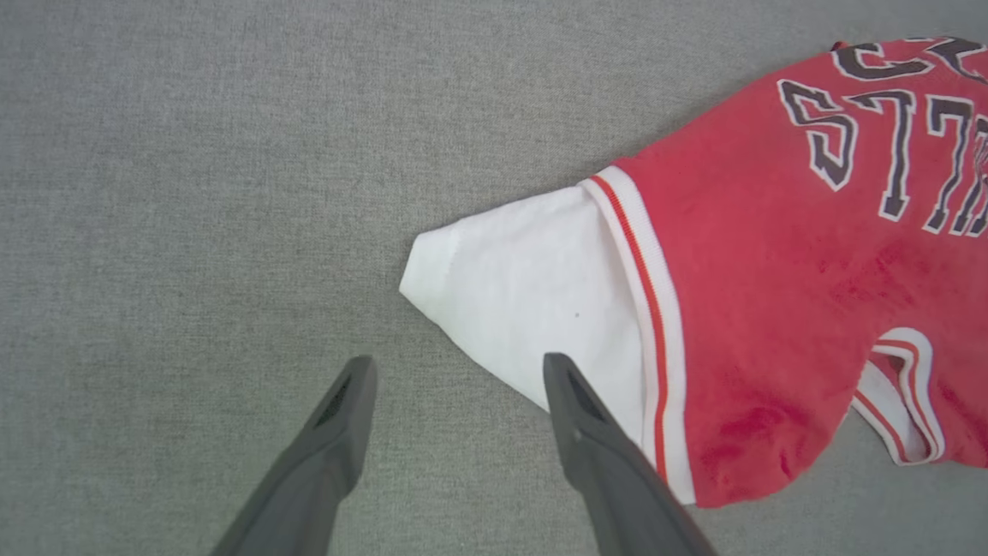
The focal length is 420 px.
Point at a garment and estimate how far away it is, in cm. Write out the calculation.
Location: (805, 219)
Endpoints: (701, 116), (749, 498)
Size in the image = √((749 - 701)² + (498 - 116)²) = 385 px
Physical size ≈ 15.6 cm
Distance from the camera = focal length · physical size / size in the image = 420 · 15.6 / 385 = 17.0 cm
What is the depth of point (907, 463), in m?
0.207
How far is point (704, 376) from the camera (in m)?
0.154
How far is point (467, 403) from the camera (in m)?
0.173
